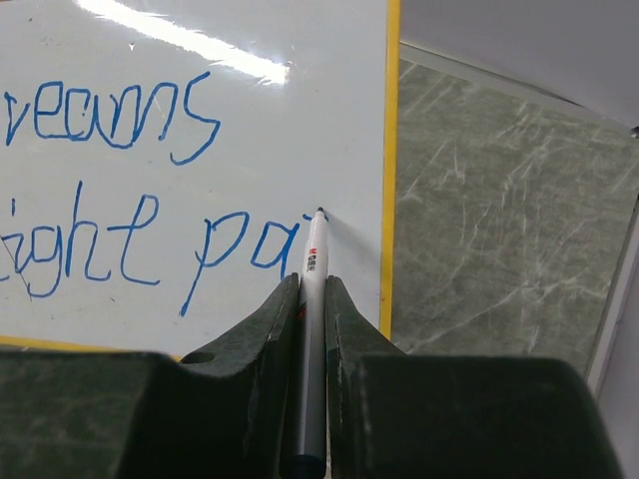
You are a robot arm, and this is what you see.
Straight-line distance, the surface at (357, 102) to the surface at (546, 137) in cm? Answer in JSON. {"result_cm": 43.2}
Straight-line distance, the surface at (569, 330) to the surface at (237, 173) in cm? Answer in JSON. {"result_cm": 41.9}
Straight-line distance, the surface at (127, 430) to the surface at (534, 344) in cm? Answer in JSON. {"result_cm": 48.5}
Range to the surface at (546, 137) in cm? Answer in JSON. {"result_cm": 51.3}
